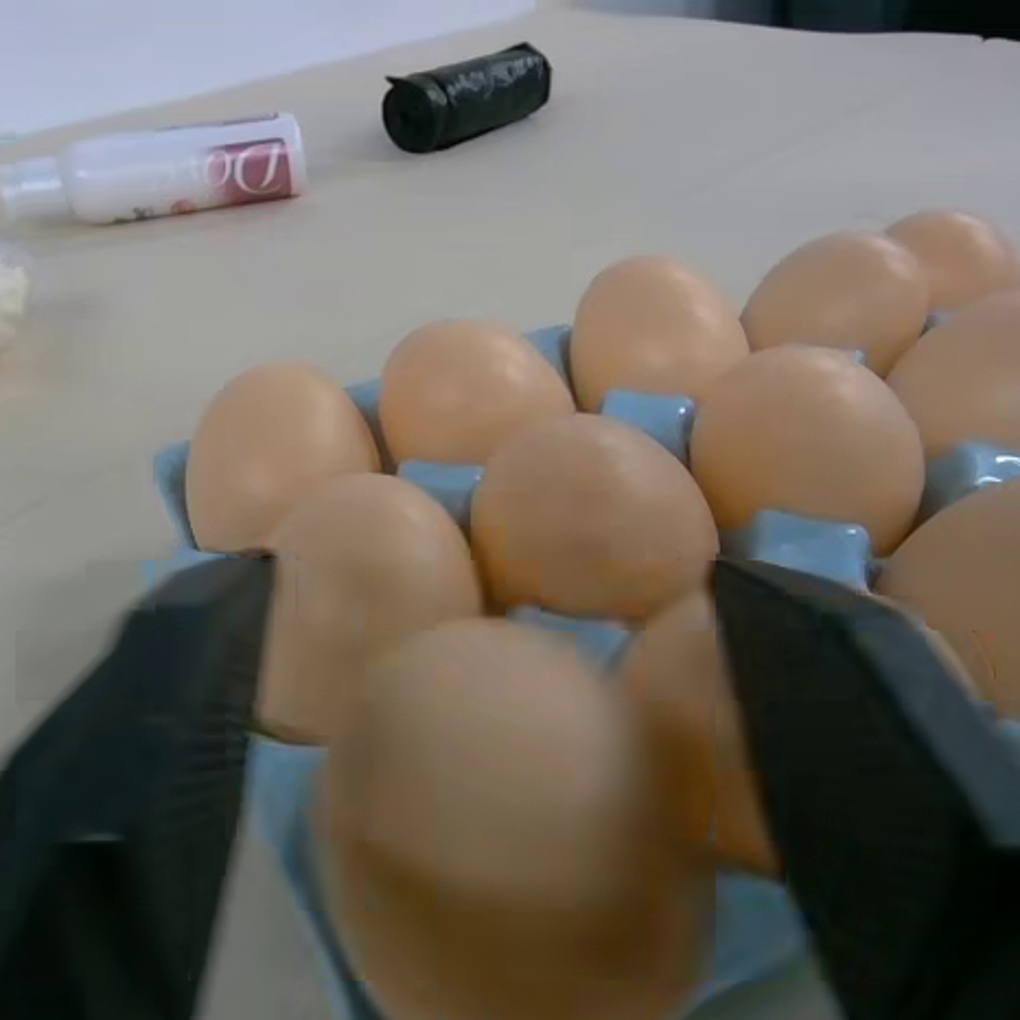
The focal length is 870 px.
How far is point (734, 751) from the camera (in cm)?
9.5
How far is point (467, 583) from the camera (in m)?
0.140
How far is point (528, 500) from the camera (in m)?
0.141
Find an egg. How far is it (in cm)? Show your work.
Pixel: (657, 329)
Edge pixels: (570, 340), (736, 315)
Size in pixels = √((736 − 570)² + (340 − 315)²) = 168 px
Physical size ≈ 3.6 cm
Distance from the camera = focal length × physical size / size in pixels = 870 × 3.6 / 168 = 18.6 cm
